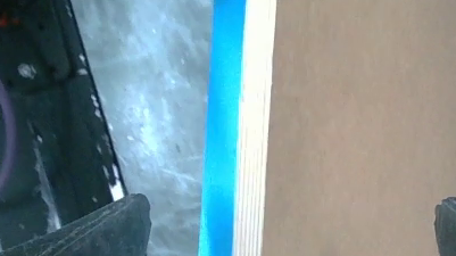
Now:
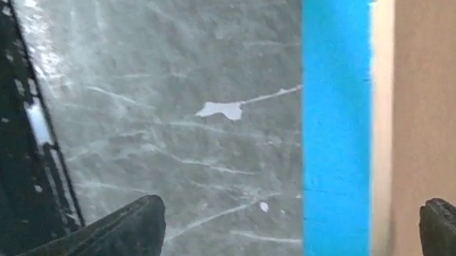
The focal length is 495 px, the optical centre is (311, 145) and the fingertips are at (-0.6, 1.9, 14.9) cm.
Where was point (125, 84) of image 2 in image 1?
[187, 165]
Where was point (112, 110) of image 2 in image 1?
[177, 188]
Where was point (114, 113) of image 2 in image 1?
[179, 190]
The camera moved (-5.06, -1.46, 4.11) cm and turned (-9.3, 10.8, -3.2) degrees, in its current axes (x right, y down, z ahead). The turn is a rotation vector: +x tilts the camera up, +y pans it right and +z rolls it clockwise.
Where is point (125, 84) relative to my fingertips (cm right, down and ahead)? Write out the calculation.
In image 1: (187, 165)
Lens distortion: small
Without the rotation = (187, 165) rotated by (9.3, -10.8, 3.2) degrees = (81, 72)
Disparity in x = 81 − 125 = -44 px
Pixels from centre = 81 − 311 = -230 px
Depth = (focal length × move right − pixels from centre × move ahead) ÷ disparity = (495 × (-5.06) − (-230) × 4.11) ÷ (-44) = (-2504.7 − (-945.3)) ÷ (-44) = -1559.4 ÷ (-44) = 35.4 cm
Right of the camera = (x − centre x) × depth ÷ focal length = (125 − 311) × 35.4 ÷ 495 = -13.3 cm
Down from the camera = (y − centre y) × depth ÷ focal length = (84 − 145) × 35.4 ÷ 495 = -4.4 cm
Offset = (right, down, depth) − fingertips = (-13.3, -4.4, 35.4) − (-0.6, 1.9, 14.9) = (-12.7, -6.3, 20.5) cm
Between the fingers? no
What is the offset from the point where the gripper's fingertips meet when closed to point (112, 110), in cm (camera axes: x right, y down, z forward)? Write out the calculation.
In image 1: (177, 188)
Lens distortion: small
Without the rotation = (177, 188) rotated by (9.3, -10.8, 3.2) degrees = (70, 97)
Disparity in x = 70 − 112 = -42 px
Pixels from centre = 70 − 311 = -241 px
Depth = (focal length × move right − pixels from centre × move ahead) ÷ disparity = (495 × (-5.06) − (-241) × 4.11) ÷ (-42) = (-2504.7 − (-990.51)) ÷ (-42) = -1514.19 ÷ (-42) = 36.1 cm
Right of the camera = (x − centre x) × depth ÷ focal length = (112 − 311) × 36.1 ÷ 495 = -14.5 cm
Down from the camera = (y − centre y) × depth ÷ focal length = (110 − 145) × 36.1 ÷ 495 = -2.6 cm
Offset = (right, down, depth) − fingertips = (-14.5, -2.6, 36.1) − (-0.6, 1.9, 14.9) = (-13.9, -4.5, 21.2) cm
Between the fingers? no
